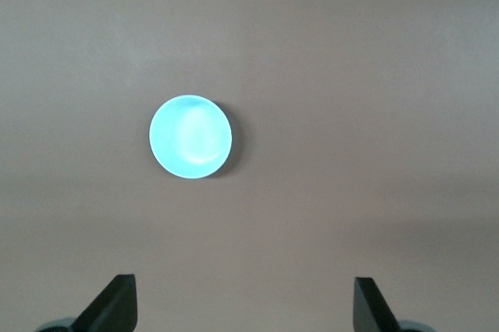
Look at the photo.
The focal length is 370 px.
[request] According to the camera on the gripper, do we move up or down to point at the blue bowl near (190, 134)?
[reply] Up.
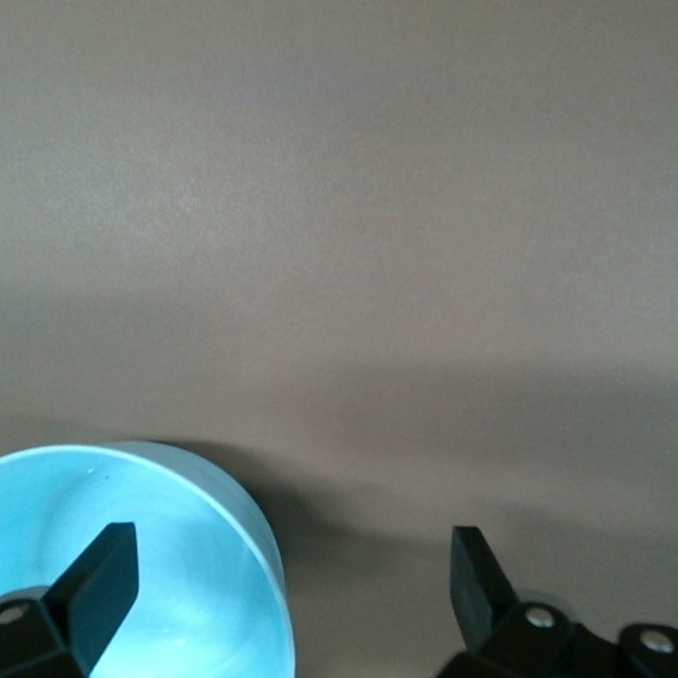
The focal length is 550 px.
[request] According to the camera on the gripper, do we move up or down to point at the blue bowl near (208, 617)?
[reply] Down.
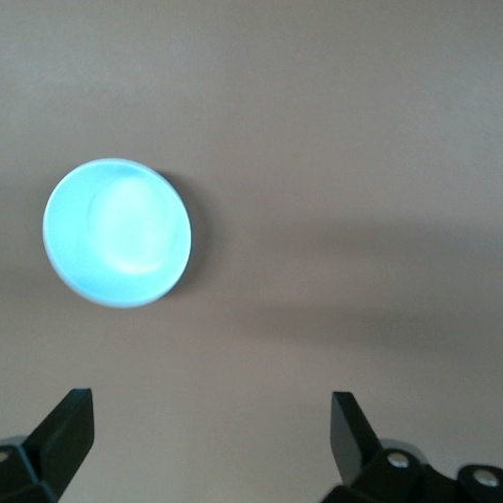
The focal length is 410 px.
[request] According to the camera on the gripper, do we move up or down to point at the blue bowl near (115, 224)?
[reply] Up.
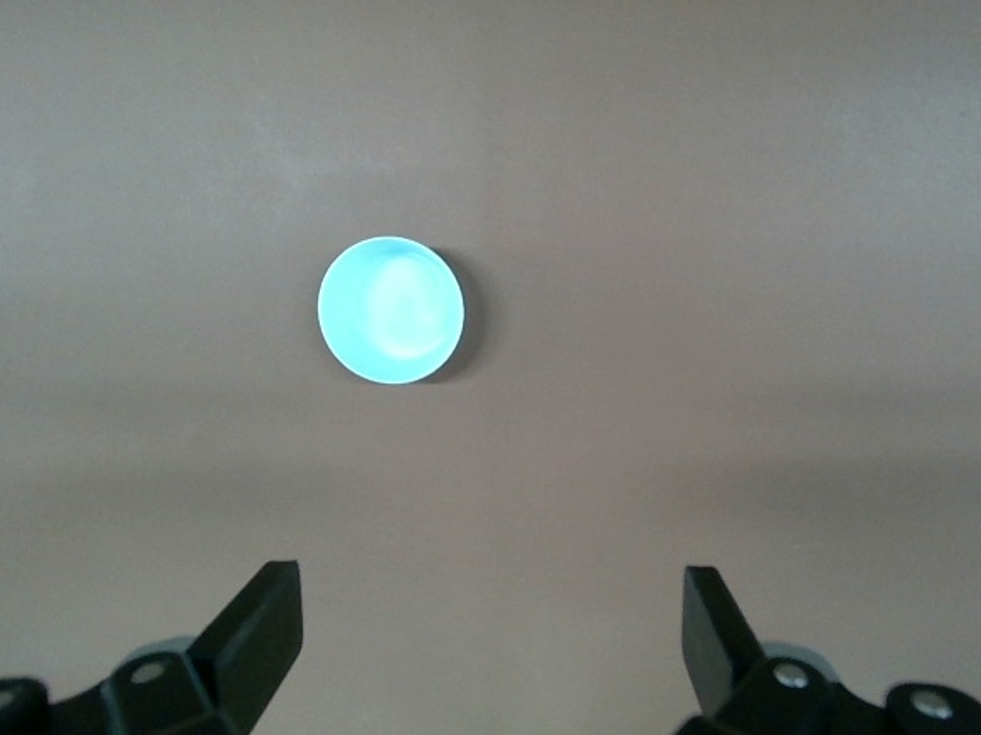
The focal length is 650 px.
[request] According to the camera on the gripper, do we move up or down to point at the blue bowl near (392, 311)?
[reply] Up.
